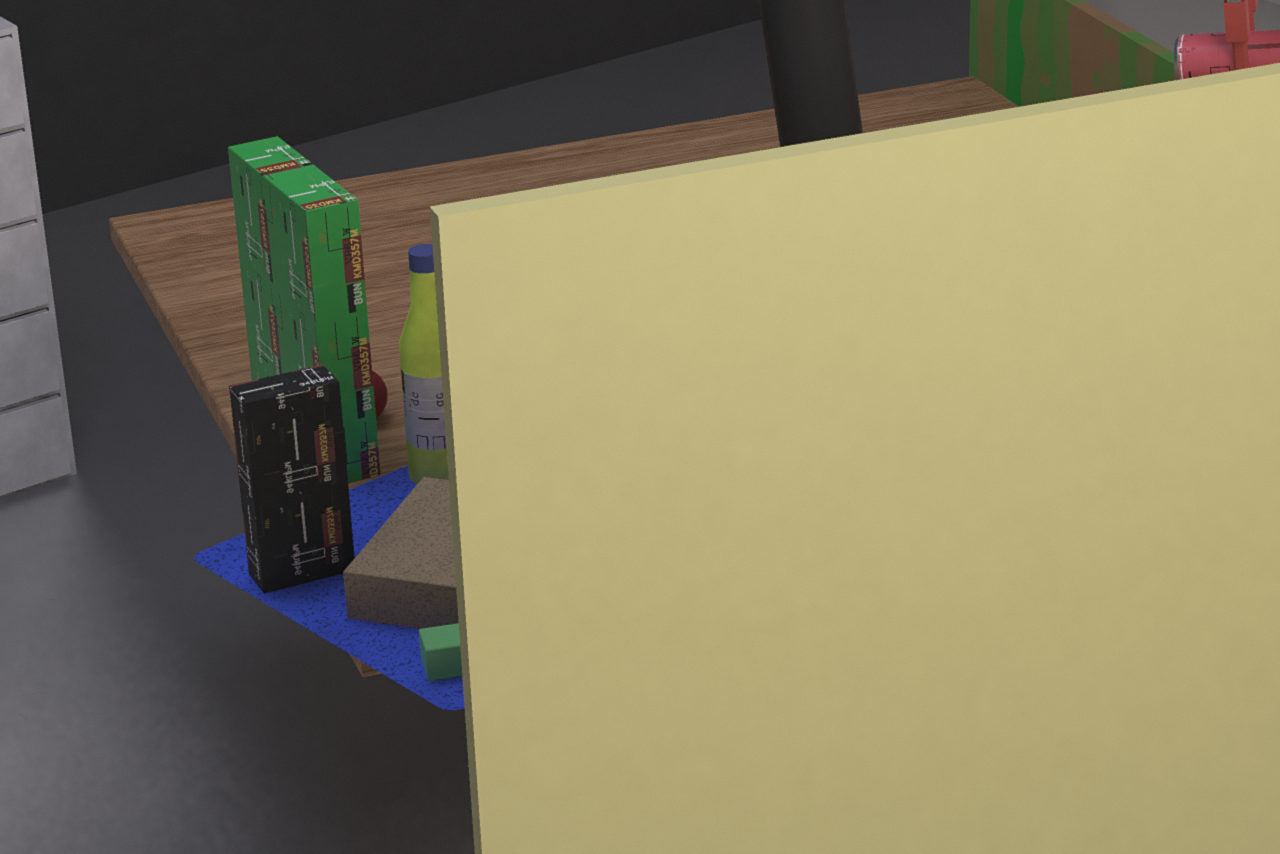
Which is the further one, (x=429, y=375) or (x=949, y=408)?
(x=429, y=375)

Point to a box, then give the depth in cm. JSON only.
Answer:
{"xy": [293, 477], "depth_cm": 255.1}

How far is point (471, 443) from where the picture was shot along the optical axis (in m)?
2.016

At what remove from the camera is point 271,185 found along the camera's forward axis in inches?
106.55

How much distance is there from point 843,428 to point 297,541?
650 millimetres

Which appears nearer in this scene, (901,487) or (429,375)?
(901,487)

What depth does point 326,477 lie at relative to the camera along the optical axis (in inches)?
101.04

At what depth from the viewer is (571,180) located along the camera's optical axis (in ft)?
11.349

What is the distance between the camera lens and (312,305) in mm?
2685

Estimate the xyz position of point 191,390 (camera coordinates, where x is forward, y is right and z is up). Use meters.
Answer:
(4.617, -0.712, 0.058)

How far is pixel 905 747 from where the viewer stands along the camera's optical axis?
7.434 ft

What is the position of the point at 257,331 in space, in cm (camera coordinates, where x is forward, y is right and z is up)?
(284.9, -37.4, 9.4)

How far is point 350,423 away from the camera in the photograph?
108.16 inches

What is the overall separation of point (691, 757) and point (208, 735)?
161.8cm

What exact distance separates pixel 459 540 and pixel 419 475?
718 mm

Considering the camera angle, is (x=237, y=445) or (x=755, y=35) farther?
(x=755, y=35)

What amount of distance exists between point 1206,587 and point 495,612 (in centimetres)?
59.9

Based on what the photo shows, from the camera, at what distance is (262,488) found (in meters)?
2.542
